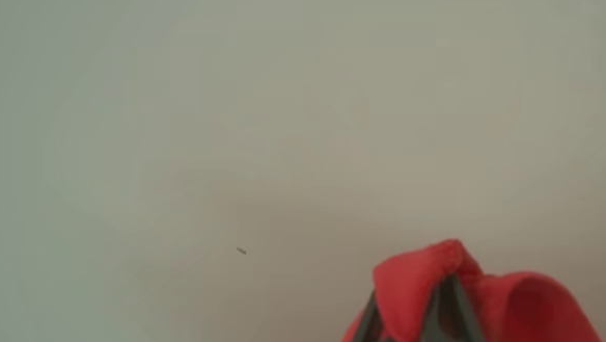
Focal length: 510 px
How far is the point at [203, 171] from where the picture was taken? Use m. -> The depth is 0.287 metres.
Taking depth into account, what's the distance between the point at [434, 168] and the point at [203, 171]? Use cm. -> They're about 12.0 centimetres apart.
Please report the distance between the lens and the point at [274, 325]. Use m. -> The depth is 0.322 metres.
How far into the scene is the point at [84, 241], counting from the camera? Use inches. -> About 13.2 inches from the camera.
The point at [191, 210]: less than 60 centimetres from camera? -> Yes
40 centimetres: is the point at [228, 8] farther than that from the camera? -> No
